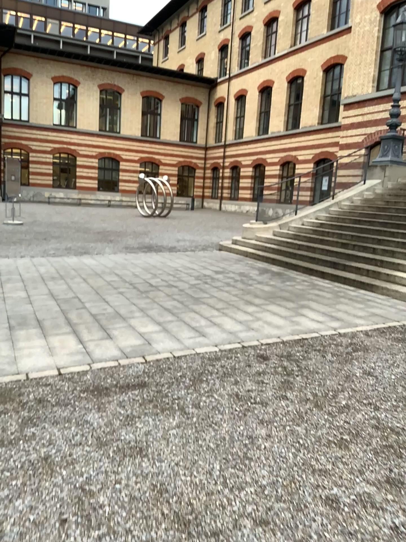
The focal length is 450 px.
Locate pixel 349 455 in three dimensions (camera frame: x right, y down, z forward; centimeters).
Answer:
(85, 110, 263)

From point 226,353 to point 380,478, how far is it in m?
1.99

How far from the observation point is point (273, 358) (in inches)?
165

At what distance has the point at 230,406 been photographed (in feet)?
10.5

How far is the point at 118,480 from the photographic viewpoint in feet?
7.63

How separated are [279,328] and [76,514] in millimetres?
3264

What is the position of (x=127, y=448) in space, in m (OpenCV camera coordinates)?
(-0.44, 1.06, 2.62)

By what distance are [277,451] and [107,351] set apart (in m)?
2.00

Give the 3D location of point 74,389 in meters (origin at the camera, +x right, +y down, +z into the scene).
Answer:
(-0.96, 0.93, 3.40)

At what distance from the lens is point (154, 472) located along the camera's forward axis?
2.41 metres

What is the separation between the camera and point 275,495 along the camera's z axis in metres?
2.26

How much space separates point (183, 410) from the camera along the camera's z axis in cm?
311

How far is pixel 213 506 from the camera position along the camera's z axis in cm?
216

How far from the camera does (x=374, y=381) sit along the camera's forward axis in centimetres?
367

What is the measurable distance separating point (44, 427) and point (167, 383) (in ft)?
3.34

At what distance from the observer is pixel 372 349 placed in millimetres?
4426
